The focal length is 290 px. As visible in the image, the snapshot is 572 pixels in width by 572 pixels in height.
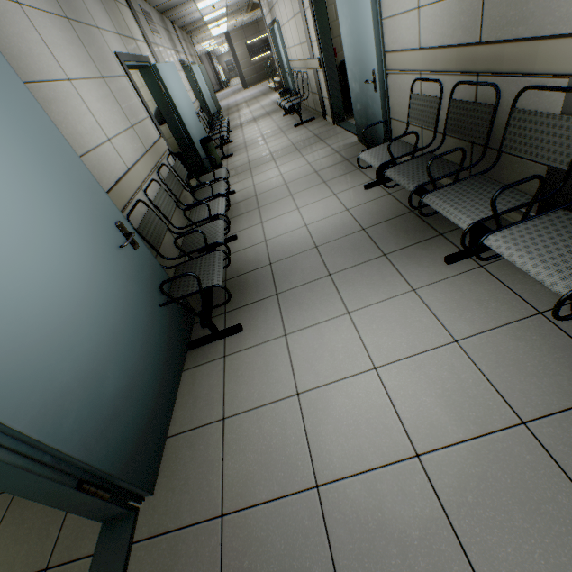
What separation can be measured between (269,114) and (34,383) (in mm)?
10516

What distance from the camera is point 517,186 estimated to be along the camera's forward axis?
2154 millimetres

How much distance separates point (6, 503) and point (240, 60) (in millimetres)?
24873

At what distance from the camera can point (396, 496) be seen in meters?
1.27

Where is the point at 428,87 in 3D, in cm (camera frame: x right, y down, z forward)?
(136, -189, 275)

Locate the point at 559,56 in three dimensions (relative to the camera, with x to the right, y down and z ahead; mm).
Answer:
(1449, -1215, 1526)

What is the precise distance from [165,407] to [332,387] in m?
1.10

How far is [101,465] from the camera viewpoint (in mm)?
1343

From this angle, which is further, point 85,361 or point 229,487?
point 229,487

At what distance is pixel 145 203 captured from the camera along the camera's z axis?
2837 millimetres

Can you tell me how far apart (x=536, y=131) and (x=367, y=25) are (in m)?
2.28

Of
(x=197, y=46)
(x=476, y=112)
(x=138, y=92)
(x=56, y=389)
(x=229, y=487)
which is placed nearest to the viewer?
(x=56, y=389)

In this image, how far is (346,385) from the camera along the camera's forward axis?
1.73m

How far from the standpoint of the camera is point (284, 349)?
6.85 ft

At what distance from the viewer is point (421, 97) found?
2760 millimetres

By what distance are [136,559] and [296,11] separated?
8438 millimetres

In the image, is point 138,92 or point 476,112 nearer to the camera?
point 476,112

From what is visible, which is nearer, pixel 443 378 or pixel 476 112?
pixel 443 378

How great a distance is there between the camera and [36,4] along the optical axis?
234 centimetres

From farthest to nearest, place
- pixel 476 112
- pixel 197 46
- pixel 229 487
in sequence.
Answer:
pixel 197 46
pixel 476 112
pixel 229 487

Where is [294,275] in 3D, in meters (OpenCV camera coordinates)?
(0.08, -0.10, 2.70)

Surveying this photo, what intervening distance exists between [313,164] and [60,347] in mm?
4385

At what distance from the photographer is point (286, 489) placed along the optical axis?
56.3 inches
